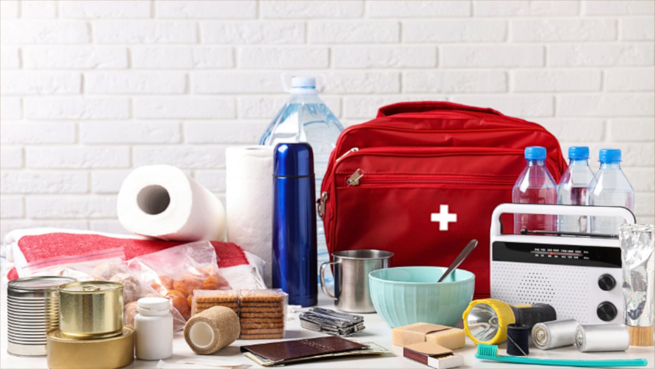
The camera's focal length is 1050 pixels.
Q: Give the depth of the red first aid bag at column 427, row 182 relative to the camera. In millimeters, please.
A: Roughly 1500 mm.
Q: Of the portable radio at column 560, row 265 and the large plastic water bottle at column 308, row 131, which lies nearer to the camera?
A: The portable radio sits closer.
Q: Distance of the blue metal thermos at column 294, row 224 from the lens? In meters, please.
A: 1.456 m, roughly.
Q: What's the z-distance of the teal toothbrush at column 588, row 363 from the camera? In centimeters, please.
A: The camera is 119.5 cm from the teal toothbrush at column 588, row 363.
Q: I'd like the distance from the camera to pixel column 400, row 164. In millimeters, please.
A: Maybe 1514 mm.
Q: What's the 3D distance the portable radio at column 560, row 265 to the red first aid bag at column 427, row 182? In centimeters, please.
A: roughly 25.6 cm
